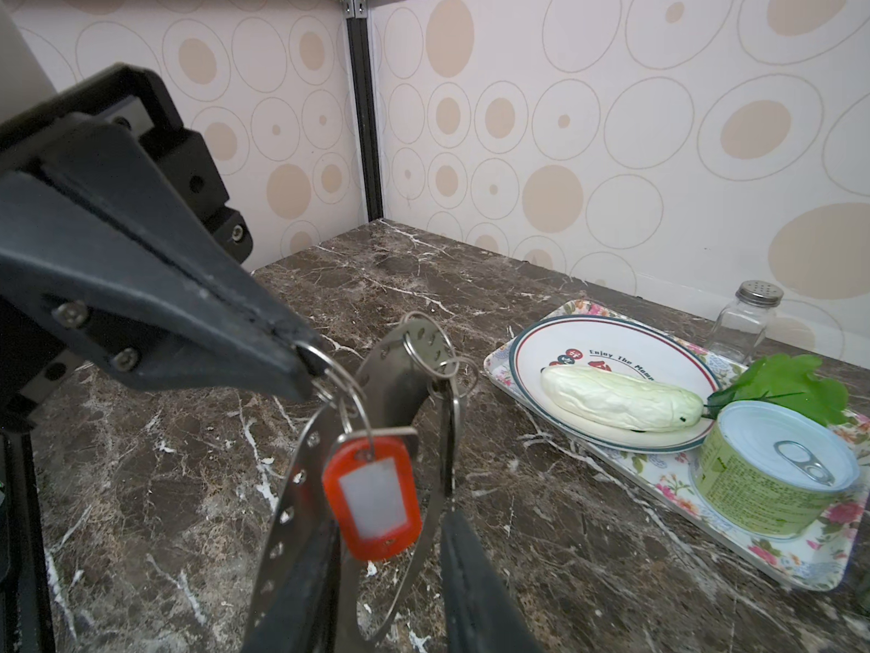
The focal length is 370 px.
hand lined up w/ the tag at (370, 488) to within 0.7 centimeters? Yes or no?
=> no
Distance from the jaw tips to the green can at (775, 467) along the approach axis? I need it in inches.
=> 5.0 inches
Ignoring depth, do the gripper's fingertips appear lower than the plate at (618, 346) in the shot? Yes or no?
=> yes
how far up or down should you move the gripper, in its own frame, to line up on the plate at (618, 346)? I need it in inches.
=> down: 5.0 inches
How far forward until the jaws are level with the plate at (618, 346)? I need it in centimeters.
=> 32.3 centimeters
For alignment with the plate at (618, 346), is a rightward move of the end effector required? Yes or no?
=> yes
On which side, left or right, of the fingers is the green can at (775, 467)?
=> right
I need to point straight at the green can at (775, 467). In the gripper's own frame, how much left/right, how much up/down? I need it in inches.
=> right: 10.5 inches, down: 4.2 inches
